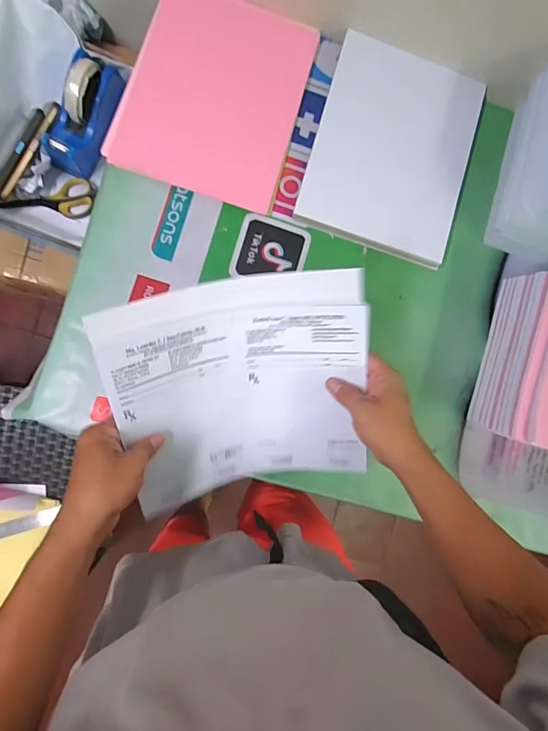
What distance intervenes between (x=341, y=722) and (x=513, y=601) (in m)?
0.198

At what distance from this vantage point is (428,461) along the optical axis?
1.308ft

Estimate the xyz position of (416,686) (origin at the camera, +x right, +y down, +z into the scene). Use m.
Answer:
(0.082, 0.185, 0.239)

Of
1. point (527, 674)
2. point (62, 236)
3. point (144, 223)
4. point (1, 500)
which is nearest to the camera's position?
point (527, 674)

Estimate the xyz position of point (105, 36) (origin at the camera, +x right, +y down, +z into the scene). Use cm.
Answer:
(-28.1, -54.6, 68.9)

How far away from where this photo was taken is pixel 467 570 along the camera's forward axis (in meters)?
0.355

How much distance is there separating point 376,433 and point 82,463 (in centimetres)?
27.6

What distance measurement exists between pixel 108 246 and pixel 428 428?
1.620ft

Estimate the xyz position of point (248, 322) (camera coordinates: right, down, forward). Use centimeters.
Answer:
(-2.7, -4.5, 43.4)

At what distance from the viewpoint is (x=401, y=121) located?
1.854 ft

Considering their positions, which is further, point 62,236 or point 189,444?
point 62,236

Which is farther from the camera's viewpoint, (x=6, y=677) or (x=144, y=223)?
(x=144, y=223)

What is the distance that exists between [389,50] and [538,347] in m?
0.432

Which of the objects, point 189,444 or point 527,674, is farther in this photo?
point 189,444

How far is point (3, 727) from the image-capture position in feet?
0.921

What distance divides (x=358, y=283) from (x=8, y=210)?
1.874ft

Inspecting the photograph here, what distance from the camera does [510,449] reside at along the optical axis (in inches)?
23.41

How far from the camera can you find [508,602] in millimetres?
332

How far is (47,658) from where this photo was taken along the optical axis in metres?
0.312

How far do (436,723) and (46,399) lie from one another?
498 mm

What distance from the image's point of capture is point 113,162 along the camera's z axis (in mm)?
525

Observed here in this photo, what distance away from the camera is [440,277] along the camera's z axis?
1.923 feet

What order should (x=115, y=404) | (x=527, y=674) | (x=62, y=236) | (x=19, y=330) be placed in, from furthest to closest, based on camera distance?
(x=19, y=330) > (x=62, y=236) > (x=115, y=404) > (x=527, y=674)
